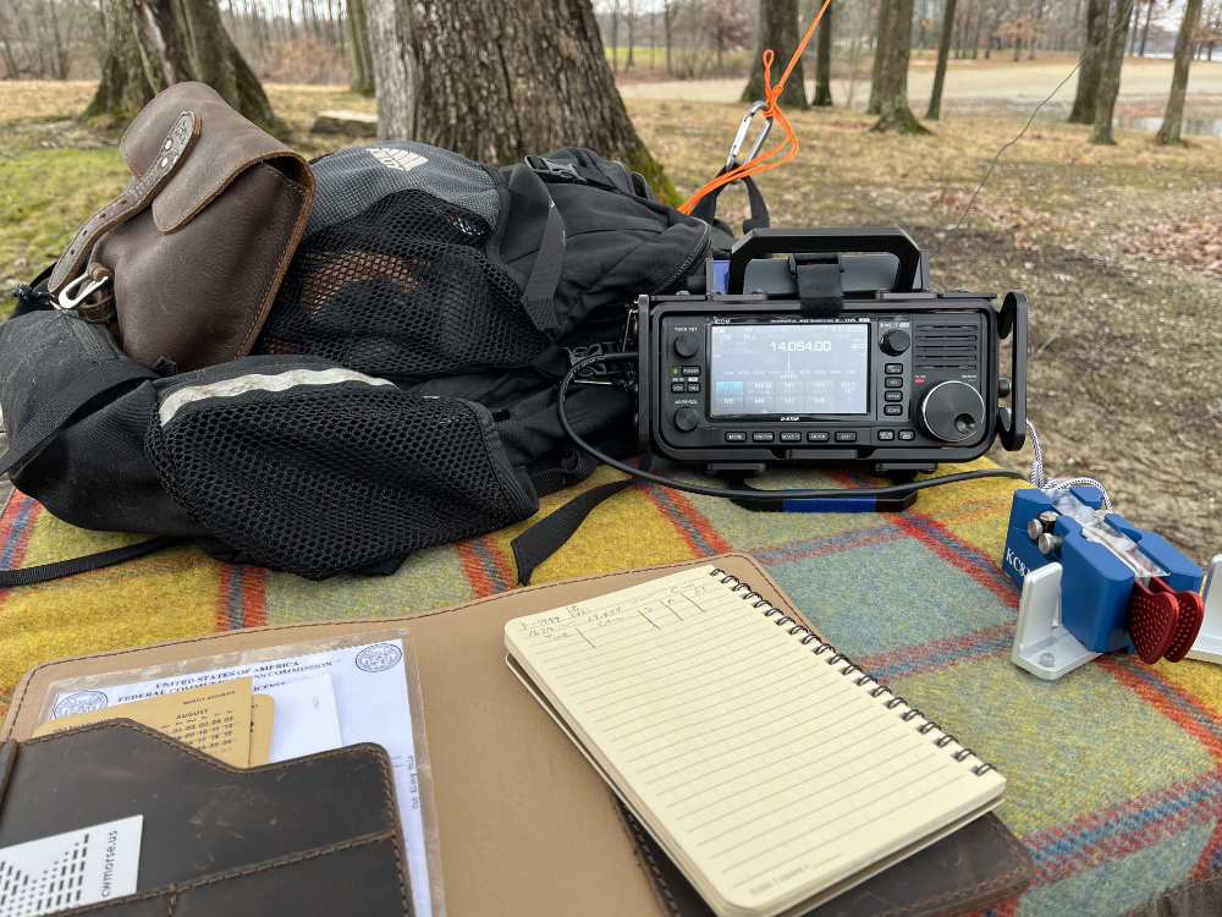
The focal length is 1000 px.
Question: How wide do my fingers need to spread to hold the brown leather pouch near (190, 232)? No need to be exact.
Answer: 11 centimeters

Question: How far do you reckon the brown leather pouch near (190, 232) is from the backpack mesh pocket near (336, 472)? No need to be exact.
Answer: 18 centimeters

